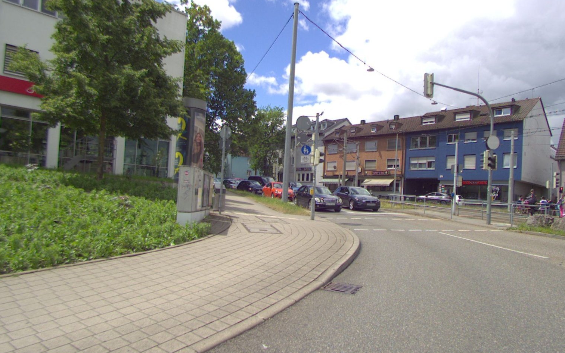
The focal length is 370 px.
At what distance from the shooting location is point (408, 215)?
1872 cm

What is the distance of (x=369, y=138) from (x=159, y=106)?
4628cm

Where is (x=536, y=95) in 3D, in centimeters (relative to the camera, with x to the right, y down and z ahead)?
(3136, -961, 4552)

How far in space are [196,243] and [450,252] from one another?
579 centimetres

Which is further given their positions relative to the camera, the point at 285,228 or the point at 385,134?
the point at 385,134

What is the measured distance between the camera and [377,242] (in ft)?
31.9

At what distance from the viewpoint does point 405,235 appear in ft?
36.8

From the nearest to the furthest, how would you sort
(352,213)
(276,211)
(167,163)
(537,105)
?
(276,211), (352,213), (167,163), (537,105)

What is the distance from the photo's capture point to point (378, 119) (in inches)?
2407

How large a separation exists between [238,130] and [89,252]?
102ft

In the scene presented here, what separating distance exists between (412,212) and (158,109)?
14301mm

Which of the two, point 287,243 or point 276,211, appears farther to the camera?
point 276,211

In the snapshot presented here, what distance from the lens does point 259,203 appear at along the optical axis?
19322 mm

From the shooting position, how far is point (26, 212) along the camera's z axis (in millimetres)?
7944

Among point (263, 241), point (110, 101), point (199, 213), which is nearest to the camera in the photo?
point (263, 241)

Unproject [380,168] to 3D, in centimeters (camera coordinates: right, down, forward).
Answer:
(1450, -106, 5448)

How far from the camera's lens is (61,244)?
21.3 feet

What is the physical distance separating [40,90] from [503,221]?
1973 cm

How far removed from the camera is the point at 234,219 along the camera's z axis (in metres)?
11.2

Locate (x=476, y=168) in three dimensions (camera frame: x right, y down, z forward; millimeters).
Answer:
(23342, -915, 44302)

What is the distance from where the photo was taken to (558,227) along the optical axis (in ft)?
41.5

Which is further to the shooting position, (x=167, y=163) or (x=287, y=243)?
(x=167, y=163)

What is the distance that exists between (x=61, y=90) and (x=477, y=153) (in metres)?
44.0
